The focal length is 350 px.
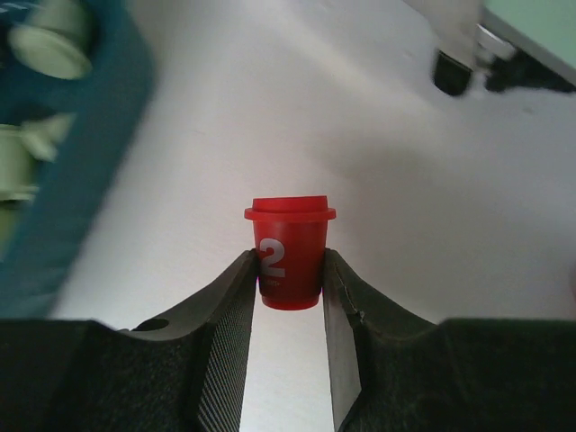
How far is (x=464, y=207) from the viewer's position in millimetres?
202

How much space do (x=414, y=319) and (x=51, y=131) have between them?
20.8 cm

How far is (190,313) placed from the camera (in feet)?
0.27

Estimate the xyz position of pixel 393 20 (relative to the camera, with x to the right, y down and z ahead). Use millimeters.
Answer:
(65, -124, 220)

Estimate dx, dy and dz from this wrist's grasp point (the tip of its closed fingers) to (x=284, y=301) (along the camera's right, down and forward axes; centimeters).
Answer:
(0.3, 1.4, -1.4)

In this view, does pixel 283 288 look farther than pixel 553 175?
No

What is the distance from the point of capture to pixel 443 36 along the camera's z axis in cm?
19.2

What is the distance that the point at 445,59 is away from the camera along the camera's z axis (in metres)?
0.20

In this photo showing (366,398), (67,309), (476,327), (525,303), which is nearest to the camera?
(476,327)

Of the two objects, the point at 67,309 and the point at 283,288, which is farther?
the point at 67,309

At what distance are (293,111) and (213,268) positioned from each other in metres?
0.11

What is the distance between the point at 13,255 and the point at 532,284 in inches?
10.13

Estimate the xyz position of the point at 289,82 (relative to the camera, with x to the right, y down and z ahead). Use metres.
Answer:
(-0.001, -0.085, 0.220)

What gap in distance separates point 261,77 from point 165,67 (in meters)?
0.06

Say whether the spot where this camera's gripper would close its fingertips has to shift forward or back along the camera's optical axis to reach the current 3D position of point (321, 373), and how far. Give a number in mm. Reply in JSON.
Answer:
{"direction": "forward", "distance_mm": 48}

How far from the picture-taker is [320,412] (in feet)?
0.64

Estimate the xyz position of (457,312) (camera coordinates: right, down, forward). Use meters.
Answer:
(0.093, 0.052, 0.195)

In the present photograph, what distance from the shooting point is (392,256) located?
20.2 cm

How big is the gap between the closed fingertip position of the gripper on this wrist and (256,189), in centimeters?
7.5

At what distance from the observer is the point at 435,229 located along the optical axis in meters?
0.20

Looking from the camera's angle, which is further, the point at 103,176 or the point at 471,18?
the point at 103,176

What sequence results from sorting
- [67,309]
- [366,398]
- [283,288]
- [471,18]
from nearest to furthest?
[366,398] < [283,288] < [471,18] < [67,309]

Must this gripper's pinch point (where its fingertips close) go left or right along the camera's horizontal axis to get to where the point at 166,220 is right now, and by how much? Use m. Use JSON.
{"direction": "left", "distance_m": 0.070}

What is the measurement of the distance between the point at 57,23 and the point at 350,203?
0.20 meters

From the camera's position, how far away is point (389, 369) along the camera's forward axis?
1.77 inches

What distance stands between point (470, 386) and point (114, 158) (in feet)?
0.70

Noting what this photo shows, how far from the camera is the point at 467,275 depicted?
197 mm
